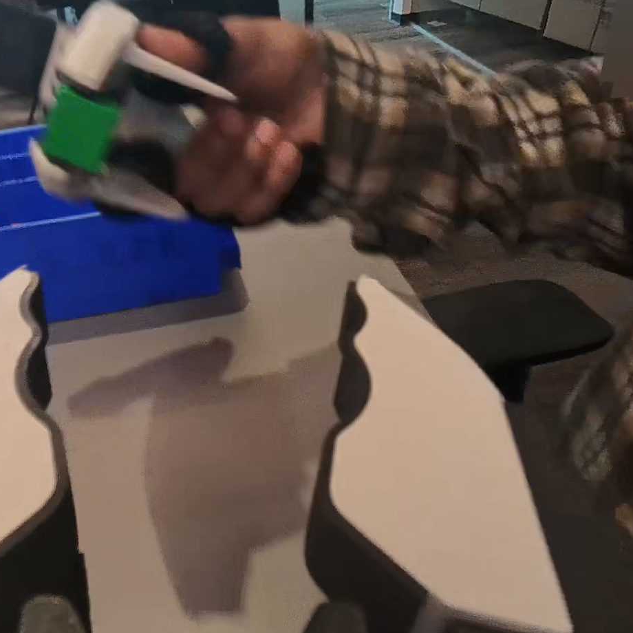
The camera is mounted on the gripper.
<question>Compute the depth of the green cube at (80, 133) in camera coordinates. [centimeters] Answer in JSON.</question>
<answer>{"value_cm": 16.0}</answer>
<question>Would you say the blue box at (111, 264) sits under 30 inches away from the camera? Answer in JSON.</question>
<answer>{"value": true}</answer>
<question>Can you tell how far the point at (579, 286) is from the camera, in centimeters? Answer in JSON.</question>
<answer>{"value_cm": 175.7}</answer>
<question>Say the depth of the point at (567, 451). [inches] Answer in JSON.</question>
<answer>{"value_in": 15.9}</answer>
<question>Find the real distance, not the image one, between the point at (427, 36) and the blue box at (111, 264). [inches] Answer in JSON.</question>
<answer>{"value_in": 154.0}</answer>
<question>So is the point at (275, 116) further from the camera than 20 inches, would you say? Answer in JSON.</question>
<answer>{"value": false}</answer>
